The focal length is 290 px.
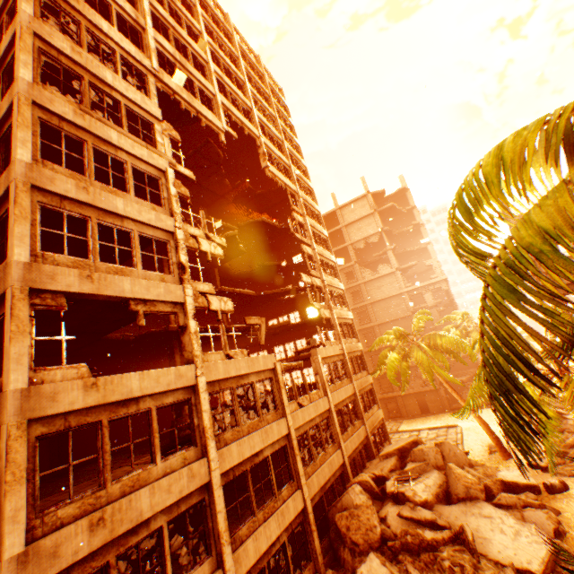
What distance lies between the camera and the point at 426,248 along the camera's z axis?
43438mm

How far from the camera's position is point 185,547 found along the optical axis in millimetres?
10328

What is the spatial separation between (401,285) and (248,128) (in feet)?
89.4

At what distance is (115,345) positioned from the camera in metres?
16.2

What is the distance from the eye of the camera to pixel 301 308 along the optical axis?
30.6 m

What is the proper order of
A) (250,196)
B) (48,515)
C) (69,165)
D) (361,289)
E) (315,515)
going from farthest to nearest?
(361,289) → (250,196) → (315,515) → (69,165) → (48,515)

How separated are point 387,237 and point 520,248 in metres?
43.7

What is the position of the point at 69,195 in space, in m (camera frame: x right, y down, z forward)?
(-6.46, -2.70, 8.52)

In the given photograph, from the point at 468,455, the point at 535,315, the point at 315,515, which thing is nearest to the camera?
the point at 535,315

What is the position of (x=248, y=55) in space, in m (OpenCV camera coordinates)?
(-3.83, -23.33, 28.88)

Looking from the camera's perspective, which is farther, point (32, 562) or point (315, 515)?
point (315, 515)

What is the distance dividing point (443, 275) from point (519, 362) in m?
37.3

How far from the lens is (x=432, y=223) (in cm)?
7631

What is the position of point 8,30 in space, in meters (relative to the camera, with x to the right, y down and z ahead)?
(-10.28, -9.45, 10.59)

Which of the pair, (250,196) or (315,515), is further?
(250,196)

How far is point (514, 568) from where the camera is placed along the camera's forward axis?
32.7 ft

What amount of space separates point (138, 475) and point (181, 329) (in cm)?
458

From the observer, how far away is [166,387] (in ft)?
29.6

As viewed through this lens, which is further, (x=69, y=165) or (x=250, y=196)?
(x=250, y=196)

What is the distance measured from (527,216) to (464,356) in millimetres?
39407

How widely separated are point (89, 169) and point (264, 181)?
2130 cm

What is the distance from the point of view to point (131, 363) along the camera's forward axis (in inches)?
925

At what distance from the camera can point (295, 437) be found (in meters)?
13.6
